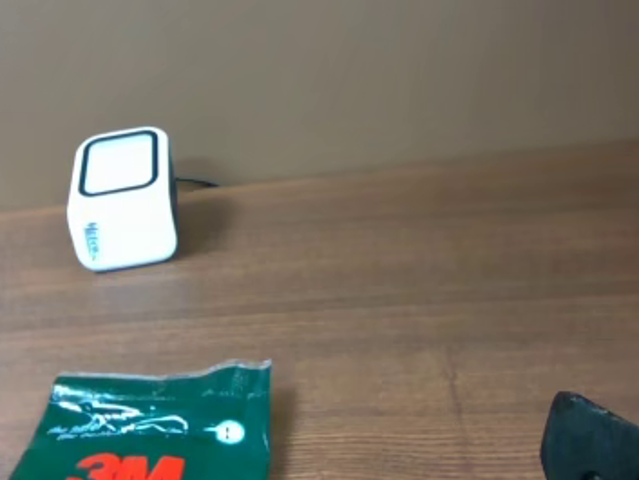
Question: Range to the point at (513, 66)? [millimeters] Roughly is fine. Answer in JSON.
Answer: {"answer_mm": 583}

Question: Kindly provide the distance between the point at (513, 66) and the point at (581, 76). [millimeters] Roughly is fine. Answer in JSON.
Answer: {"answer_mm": 69}

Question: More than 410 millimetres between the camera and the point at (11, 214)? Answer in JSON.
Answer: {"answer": true}

